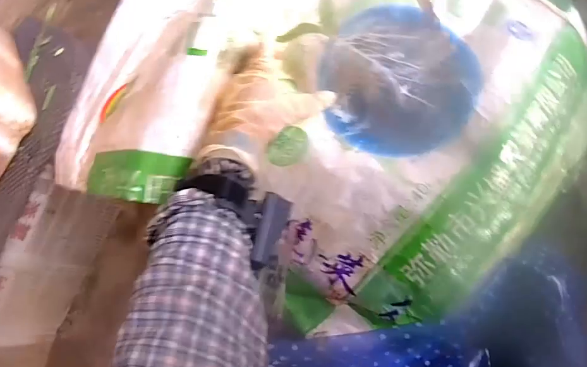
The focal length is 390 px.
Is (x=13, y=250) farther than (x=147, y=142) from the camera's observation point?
Yes

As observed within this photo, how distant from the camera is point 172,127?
0.373m

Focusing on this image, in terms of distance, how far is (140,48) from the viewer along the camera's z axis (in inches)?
22.64

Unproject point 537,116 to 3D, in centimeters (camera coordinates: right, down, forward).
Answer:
(26.0, -6.9, 35.1)

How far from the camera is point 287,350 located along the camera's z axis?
31.8 cm

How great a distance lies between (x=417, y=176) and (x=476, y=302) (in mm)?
136

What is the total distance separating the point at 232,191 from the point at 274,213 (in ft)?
0.195

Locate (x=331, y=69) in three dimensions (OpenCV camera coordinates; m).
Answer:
(0.043, -0.130, 0.429)

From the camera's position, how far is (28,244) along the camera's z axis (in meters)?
0.669

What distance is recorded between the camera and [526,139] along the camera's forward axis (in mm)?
348

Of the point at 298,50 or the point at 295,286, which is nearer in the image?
the point at 295,286

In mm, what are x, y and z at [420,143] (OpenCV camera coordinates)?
(128, -40, 375)

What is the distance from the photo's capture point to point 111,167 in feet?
1.294

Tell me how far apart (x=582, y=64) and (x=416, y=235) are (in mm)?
307

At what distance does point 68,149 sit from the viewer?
524mm

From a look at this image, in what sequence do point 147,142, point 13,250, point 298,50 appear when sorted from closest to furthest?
1. point 147,142
2. point 298,50
3. point 13,250

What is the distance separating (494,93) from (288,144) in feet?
0.748

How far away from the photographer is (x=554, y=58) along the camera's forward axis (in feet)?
1.179

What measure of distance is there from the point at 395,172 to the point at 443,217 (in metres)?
0.065

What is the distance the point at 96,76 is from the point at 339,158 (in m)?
0.460

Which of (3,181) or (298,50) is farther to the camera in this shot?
(3,181)

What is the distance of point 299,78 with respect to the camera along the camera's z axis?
45.2 cm

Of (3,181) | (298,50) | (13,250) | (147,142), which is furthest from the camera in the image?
(13,250)
